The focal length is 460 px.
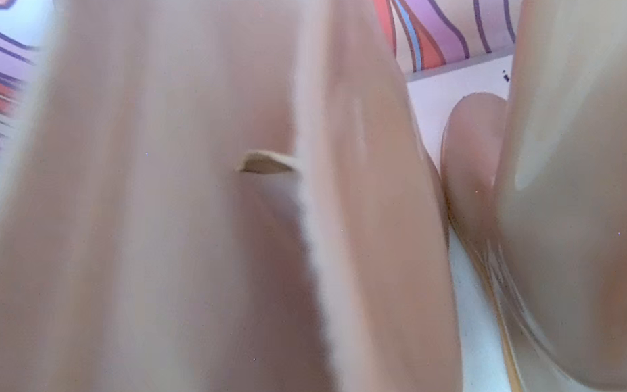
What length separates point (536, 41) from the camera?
14.0 centimetres

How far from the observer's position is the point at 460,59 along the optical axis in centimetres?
44.2

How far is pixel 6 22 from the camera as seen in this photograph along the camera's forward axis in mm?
396

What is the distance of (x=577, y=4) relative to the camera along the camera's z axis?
12.3 centimetres

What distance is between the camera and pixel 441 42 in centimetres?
42.8

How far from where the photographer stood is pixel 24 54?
0.416 meters
